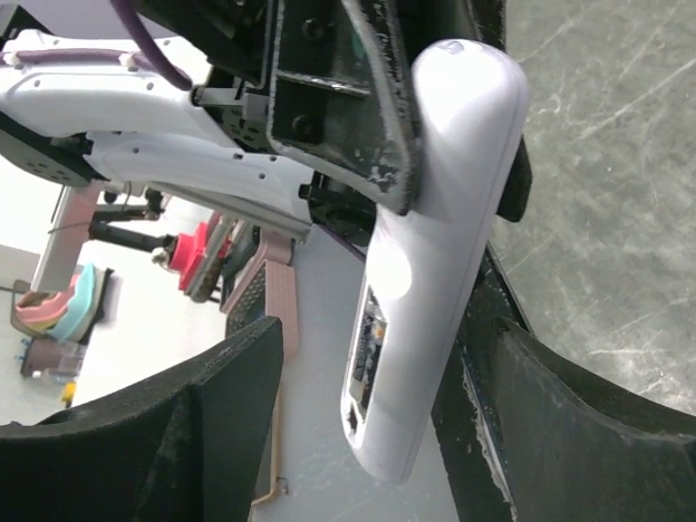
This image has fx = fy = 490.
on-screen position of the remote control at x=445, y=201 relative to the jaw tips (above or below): Above.
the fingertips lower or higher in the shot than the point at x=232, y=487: Higher.
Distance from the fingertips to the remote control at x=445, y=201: 52mm.
